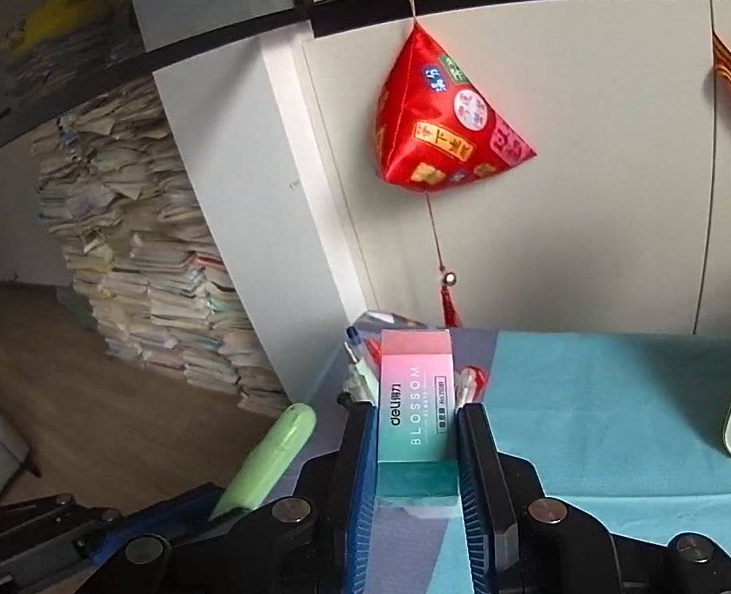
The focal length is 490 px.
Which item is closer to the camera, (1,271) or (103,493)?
(103,493)

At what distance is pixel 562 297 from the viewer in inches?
26.35

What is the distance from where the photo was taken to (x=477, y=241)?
0.677 metres

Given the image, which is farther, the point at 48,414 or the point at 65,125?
the point at 48,414

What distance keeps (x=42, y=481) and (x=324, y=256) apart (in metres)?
1.229

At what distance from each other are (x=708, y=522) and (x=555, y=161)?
0.446 meters

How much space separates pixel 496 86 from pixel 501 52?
45 mm

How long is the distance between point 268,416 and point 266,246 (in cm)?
59.9

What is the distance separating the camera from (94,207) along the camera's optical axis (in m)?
1.133

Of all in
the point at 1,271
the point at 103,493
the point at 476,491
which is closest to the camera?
the point at 476,491

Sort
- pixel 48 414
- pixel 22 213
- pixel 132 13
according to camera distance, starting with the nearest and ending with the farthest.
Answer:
1. pixel 132 13
2. pixel 48 414
3. pixel 22 213

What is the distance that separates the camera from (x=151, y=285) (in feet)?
3.953

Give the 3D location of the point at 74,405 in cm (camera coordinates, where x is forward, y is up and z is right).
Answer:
(148.3, -37.9, -103.6)

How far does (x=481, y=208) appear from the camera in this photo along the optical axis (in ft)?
2.103

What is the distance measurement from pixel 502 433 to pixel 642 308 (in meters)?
0.379

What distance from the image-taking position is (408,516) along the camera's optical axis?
34.3 cm

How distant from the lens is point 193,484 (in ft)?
3.622

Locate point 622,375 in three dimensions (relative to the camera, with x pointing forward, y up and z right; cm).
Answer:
(38.8, -7.1, 22.6)

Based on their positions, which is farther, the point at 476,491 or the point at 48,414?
the point at 48,414

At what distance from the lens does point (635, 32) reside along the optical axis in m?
0.418

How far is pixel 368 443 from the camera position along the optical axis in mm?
103

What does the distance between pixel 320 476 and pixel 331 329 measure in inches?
29.11

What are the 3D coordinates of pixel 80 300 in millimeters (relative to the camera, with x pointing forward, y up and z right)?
(1722, -17, -1142)
